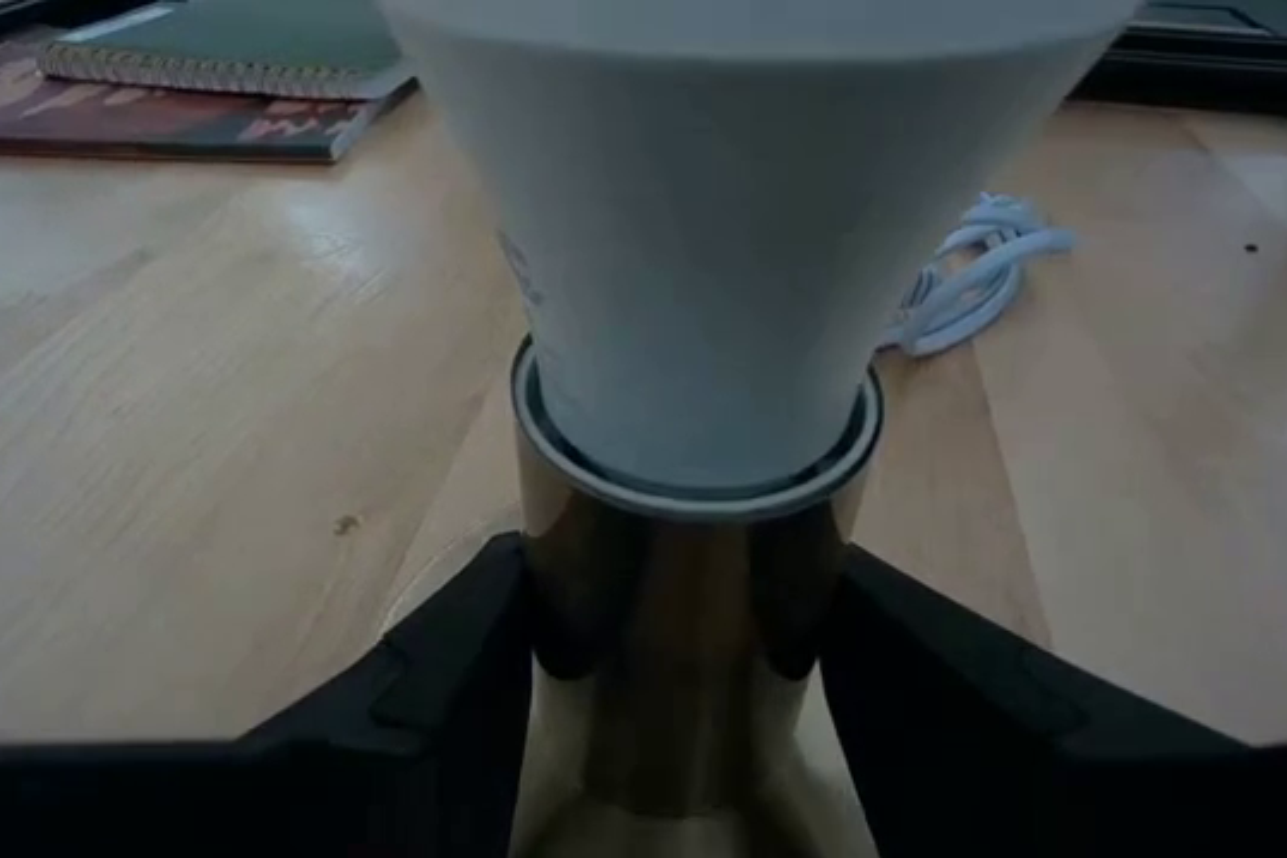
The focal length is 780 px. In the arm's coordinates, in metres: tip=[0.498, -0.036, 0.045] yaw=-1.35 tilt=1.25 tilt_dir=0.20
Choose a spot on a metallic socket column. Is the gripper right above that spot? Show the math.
Metallic socket column: at (684, 578)
Going straight down, the gripper lands at: (645, 744)
Offset right in the image: about -0.003 m
Offset up in the image: about -0.024 m (measured parallel to the ground, though from here the point appears above the landing spot)
Image right, in the arm's axes = (cos(yaw), sin(yaw)) = (cos(-1.35), sin(-1.35)) = (0.219, -0.976)
Image up, in the arm's axes = (-sin(yaw), cos(yaw)) = (0.976, 0.219)
Move = offset right * image right + offset up * image up = -0.003 * (0.219, -0.976) + (-0.024) * (0.976, 0.219) = (-0.024, -0.002) m
Goal = tip + move = (0.498, -0.036) + (-0.024, -0.002) = (0.474, -0.038) m
Length of the move = sqrt((-0.024)^2 + (-0.002)^2) = 0.024 m
Lined up (within 0.02 m)? 0.024 >= 0.02, so no
